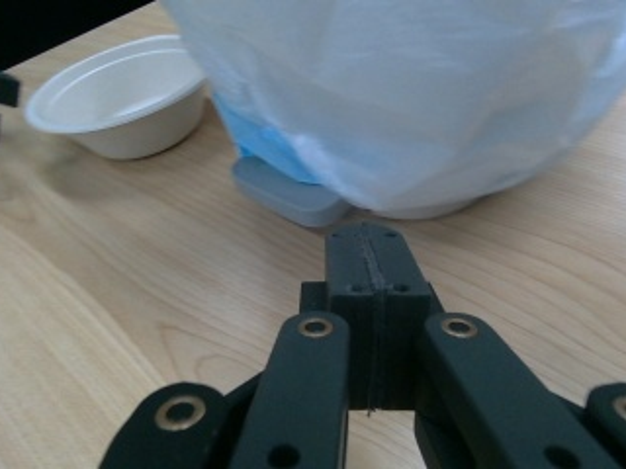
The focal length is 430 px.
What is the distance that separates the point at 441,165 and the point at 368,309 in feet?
0.300

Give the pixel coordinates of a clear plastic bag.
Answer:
[419,96]

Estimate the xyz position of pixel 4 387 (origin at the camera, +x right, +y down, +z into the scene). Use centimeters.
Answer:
(-13.7, 6.9, 19.2)

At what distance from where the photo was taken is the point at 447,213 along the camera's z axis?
214 millimetres

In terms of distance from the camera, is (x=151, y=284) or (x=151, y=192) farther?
(x=151, y=192)

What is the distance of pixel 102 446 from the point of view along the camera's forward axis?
165 mm

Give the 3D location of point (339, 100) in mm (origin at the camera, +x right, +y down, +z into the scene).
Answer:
(10, -52, 164)

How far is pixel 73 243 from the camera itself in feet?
0.831

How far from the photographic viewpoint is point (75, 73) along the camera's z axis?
0.324m

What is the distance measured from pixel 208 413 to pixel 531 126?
0.486 feet

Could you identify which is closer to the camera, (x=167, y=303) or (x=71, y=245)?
(x=167, y=303)

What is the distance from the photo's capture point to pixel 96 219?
0.265 metres

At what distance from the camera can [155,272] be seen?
0.738 ft

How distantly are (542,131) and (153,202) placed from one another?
0.711 feet

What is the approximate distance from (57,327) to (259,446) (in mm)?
203

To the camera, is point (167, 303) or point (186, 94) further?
point (186, 94)

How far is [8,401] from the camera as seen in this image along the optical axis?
18.7 cm

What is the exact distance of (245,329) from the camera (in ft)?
0.627
